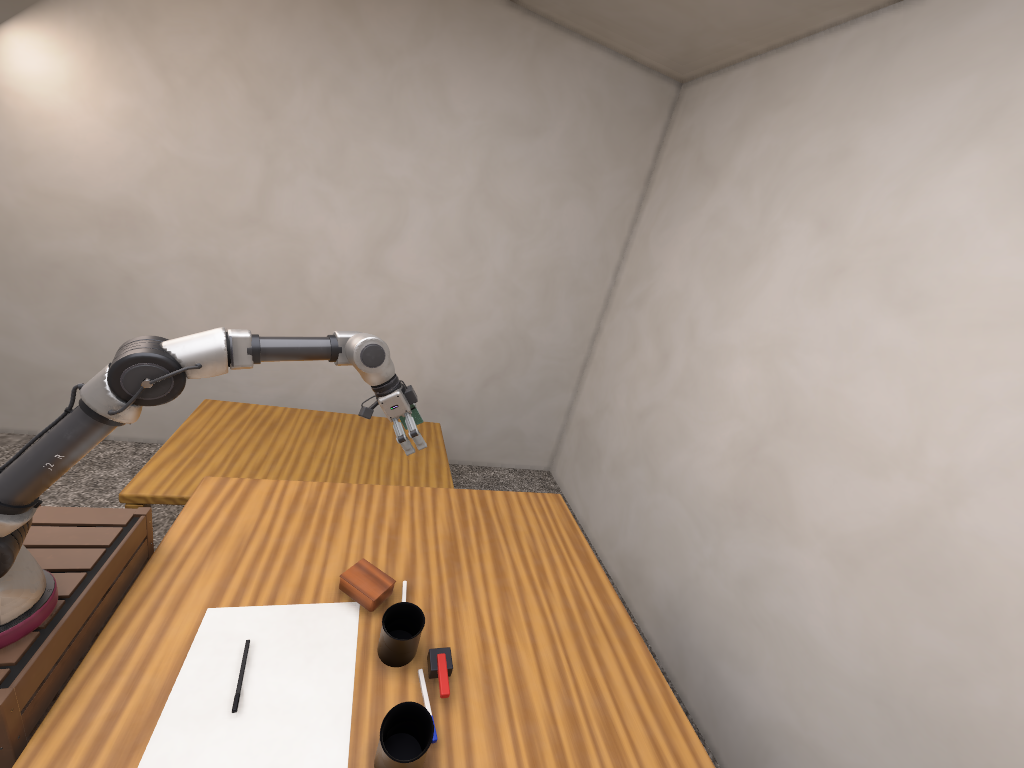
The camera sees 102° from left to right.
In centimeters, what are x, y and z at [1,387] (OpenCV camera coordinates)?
(-281.5, 1.9, 226.8)

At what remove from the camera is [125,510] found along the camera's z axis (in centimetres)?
110.0

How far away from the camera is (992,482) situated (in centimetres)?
109.3

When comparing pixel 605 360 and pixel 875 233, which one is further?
pixel 605 360

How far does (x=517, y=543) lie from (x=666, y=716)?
65.3 centimetres

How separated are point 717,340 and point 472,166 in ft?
5.546

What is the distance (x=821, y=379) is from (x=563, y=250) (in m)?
1.725

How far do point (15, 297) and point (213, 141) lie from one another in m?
1.314

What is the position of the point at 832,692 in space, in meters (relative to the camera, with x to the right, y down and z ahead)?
(1.067, 1.027, 1.369)

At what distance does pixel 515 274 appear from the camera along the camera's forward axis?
2758 millimetres

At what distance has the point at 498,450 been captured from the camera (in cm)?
330.6

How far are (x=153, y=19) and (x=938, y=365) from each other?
3.356 metres

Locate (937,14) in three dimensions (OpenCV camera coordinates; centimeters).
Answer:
(139.7, -121.3, 135.0)

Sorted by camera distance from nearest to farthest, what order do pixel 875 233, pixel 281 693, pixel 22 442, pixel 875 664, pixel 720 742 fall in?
1. pixel 281 693
2. pixel 875 664
3. pixel 875 233
4. pixel 720 742
5. pixel 22 442

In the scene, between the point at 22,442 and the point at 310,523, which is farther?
the point at 22,442

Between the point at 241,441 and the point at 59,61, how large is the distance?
6.104ft

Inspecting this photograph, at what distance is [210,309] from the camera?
2.377m

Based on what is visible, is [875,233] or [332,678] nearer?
[332,678]

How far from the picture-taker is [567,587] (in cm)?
139.3

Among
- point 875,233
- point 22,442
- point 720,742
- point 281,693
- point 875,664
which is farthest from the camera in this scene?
point 22,442

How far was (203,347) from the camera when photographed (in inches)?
30.28

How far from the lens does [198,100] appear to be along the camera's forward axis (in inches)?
78.82

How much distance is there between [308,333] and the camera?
8.429 ft
